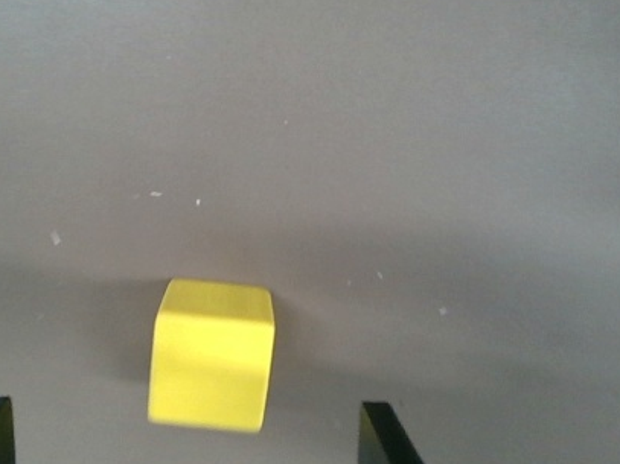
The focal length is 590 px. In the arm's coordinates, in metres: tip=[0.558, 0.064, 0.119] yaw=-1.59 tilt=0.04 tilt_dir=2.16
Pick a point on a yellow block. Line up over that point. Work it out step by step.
Yellow block: at (215, 327)
Going straight down, the gripper lands at: (210, 316)
Offset right in the picture: about 0.002 m
Offset up in the picture: about -0.004 m
Picture right, in the arm's axes = (cos(yaw), sin(yaw)) = (cos(-1.59), sin(-1.59)) = (-0.019, -1.000)
Picture up, in the arm's axes = (-sin(yaw), cos(yaw)) = (1.000, -0.019)
Move = offset right * picture right + offset up * picture up = 0.002 * (-0.019, -1.000) + (-0.004) * (1.000, -0.019) = (-0.004, -0.002) m
New position = tip + move = (0.558, 0.064) + (-0.004, -0.002) = (0.554, 0.062) m
Distance to move = sqrt((-0.004)^2 + (-0.002)^2) = 0.004 m
Lined up to begin with (within 0.02 m)? 0.004 < 0.02, so yes
